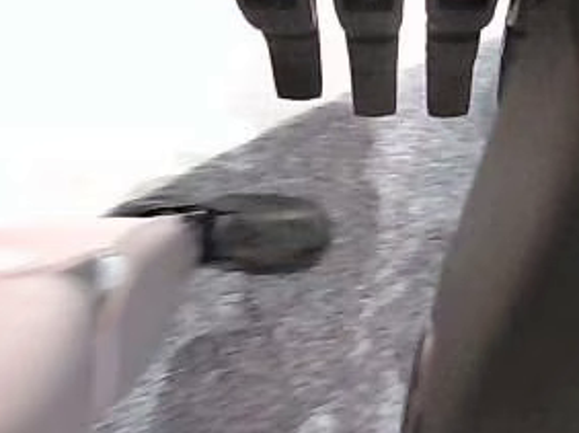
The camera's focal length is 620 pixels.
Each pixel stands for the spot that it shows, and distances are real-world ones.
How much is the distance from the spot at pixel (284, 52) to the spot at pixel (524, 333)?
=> 11.5 cm or so.
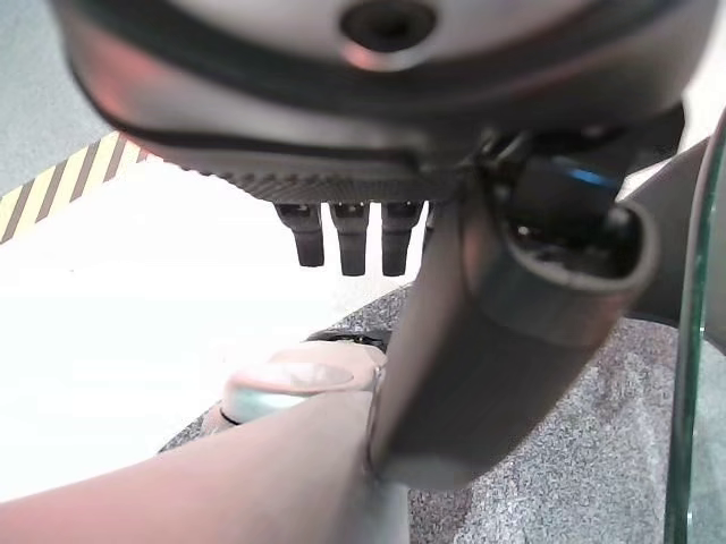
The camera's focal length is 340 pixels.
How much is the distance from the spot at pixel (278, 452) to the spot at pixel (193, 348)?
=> 48.1 cm or so.
